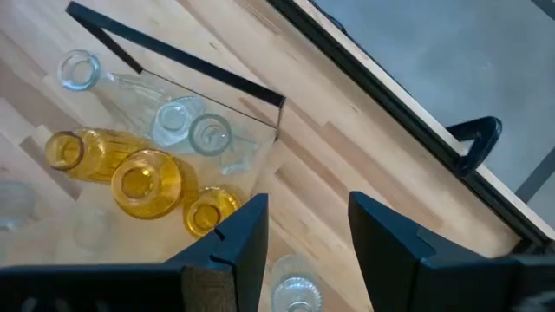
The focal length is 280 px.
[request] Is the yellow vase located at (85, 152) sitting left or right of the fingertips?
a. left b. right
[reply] a
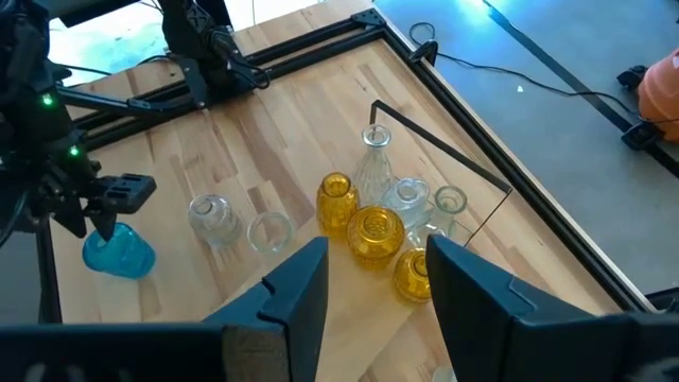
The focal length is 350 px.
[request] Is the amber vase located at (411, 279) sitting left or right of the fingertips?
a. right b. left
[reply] a
